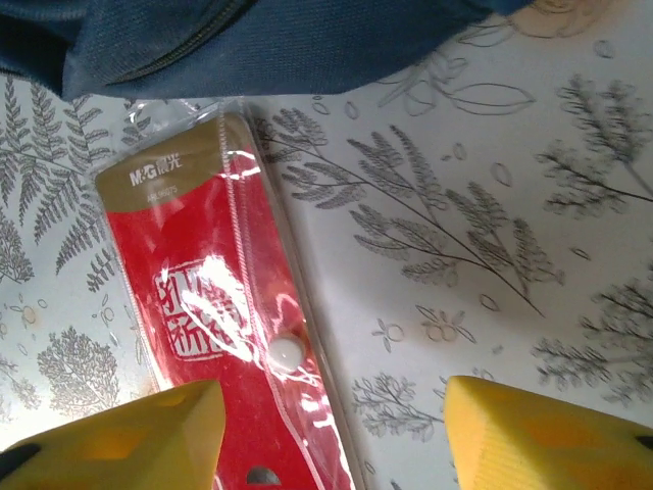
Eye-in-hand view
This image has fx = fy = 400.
### Need depth of pixel (x=193, y=259) from the camera.
0.149 m

### Determine whether pixel (x=459, y=106) is positioned at a distance of less than 0.05 m from the camera.
no

### From the camera's point of view, is pixel (x=551, y=301) or pixel (x=69, y=300) farther away?
pixel (x=69, y=300)

### Say whether pixel (x=371, y=165) sits closer to the lens than pixel (x=192, y=78) does.
no

### Along the viewing direction, how far away is pixel (x=633, y=311)?
0.103 m

